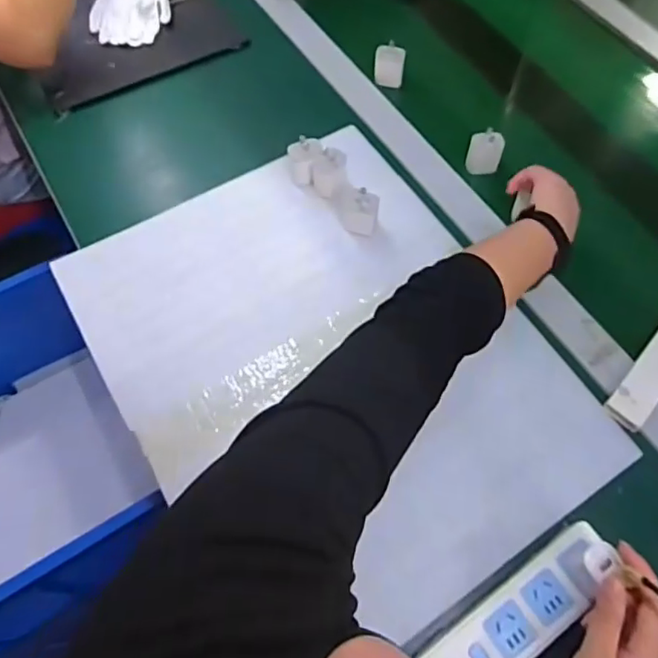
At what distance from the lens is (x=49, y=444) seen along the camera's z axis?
3.313 ft

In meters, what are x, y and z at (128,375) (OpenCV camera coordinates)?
(-0.208, 0.047, 0.620)

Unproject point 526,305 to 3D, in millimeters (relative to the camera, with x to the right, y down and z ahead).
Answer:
(221, -27, 629)

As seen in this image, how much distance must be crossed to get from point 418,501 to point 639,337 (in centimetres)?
30.4

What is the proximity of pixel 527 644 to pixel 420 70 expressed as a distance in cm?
72.0

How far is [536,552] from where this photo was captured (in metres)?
0.516

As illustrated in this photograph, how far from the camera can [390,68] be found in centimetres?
78.2

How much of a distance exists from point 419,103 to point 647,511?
60.9cm

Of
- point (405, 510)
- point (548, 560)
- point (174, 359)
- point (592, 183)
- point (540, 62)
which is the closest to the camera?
point (548, 560)

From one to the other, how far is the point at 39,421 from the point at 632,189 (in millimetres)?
992

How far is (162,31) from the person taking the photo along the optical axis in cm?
83.5

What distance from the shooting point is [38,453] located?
1.007 meters

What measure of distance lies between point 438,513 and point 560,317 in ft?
0.834

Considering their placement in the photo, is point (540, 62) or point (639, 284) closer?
point (639, 284)

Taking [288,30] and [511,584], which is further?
[288,30]

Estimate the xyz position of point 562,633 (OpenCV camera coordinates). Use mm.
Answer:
(193, 249, 477)

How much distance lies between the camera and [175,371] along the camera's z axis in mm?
631

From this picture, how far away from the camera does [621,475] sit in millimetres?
552

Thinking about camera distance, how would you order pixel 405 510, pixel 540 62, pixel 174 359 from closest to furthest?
pixel 405 510
pixel 174 359
pixel 540 62

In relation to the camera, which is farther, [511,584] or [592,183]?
[592,183]

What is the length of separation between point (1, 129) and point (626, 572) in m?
1.021

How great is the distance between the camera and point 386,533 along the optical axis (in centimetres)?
56.1

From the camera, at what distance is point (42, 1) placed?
727 millimetres
